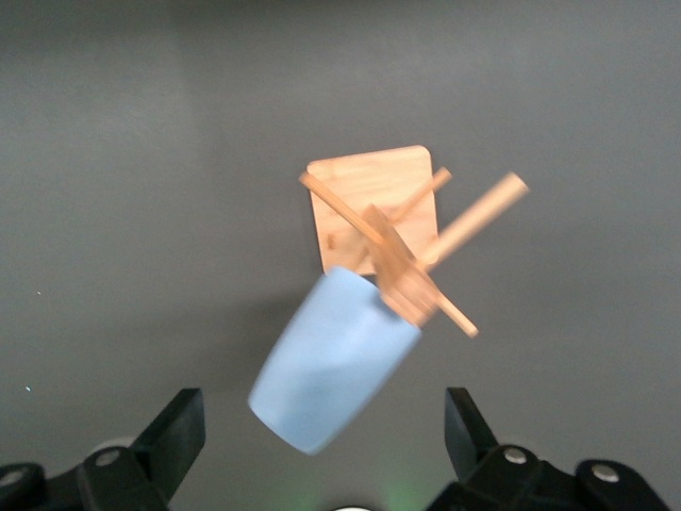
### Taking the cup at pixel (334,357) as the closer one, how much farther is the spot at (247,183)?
30.2 centimeters

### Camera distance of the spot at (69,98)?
52.6 centimeters

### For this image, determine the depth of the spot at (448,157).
54.7 centimeters

